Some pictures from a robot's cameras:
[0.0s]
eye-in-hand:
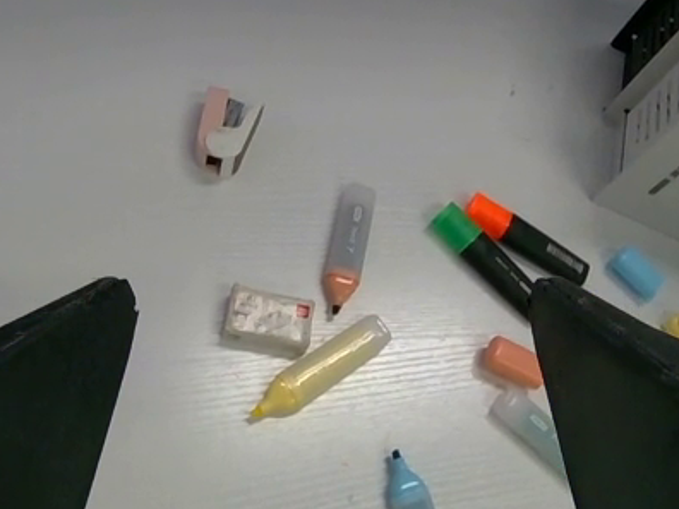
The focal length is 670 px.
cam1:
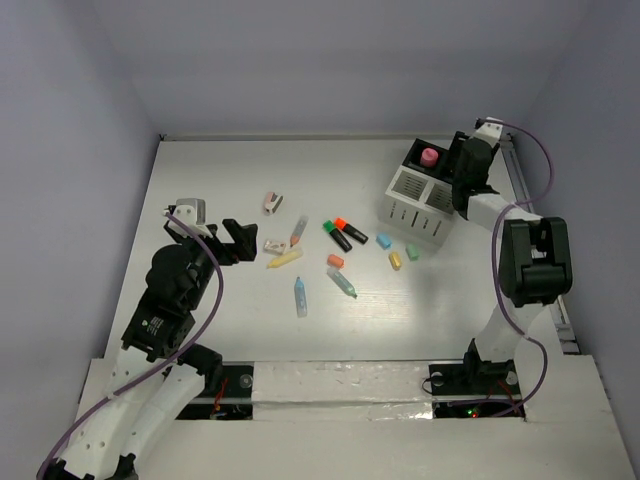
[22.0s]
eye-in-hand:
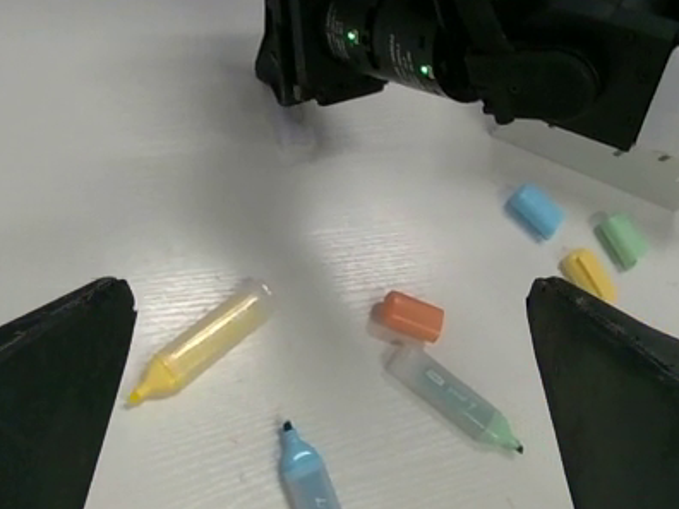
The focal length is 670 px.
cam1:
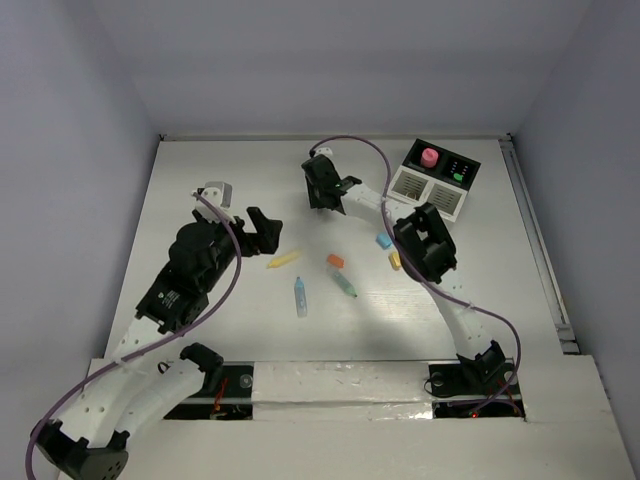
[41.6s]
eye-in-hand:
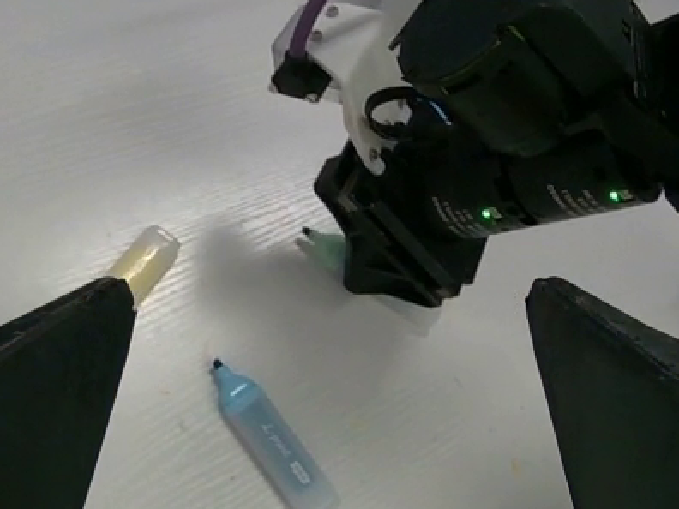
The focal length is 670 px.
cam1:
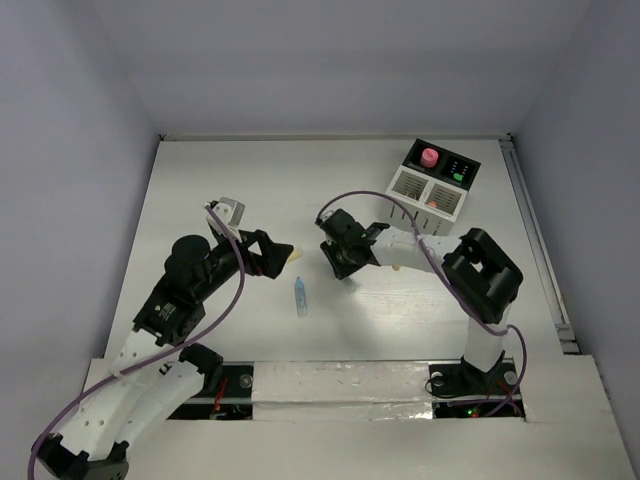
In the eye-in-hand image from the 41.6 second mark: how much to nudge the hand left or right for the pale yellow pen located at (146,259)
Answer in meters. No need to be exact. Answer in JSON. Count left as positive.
{"left_m": 0.11}
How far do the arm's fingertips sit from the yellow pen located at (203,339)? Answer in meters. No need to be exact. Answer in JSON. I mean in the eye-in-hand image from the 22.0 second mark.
{"estimate_m": 0.25}
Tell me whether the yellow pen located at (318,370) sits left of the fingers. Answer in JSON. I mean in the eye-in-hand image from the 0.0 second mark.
{"estimate": true}
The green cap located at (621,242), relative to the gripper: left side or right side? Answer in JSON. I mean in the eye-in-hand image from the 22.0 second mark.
{"estimate": "right"}
